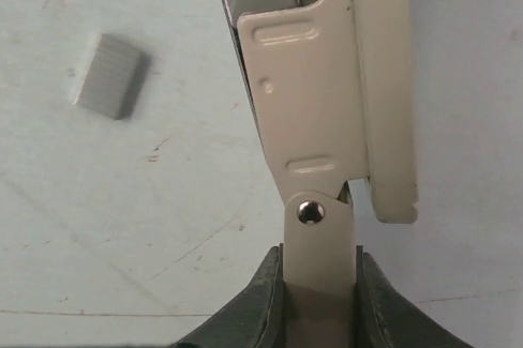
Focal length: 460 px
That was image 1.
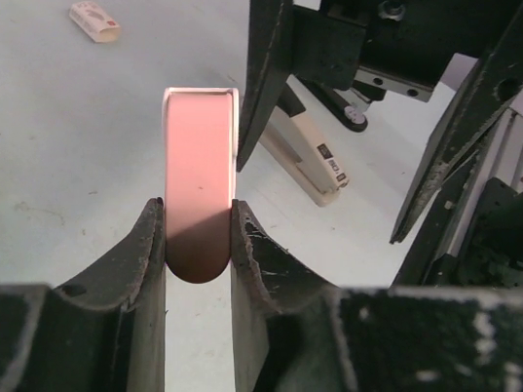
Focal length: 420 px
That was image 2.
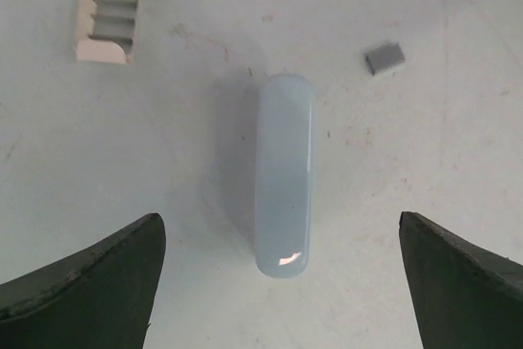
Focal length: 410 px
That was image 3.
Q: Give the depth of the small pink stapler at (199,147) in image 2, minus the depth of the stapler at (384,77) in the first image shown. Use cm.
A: 4.9 centimetres
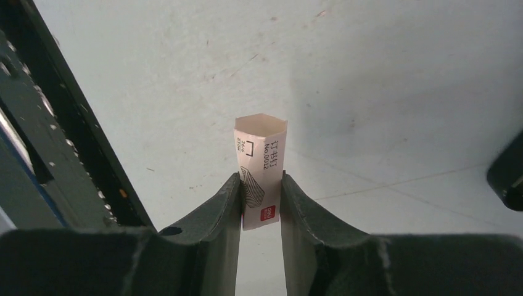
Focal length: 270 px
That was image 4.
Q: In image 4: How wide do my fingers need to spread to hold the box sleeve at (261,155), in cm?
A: 2.1 centimetres
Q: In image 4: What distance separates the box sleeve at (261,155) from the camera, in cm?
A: 12.0 centimetres
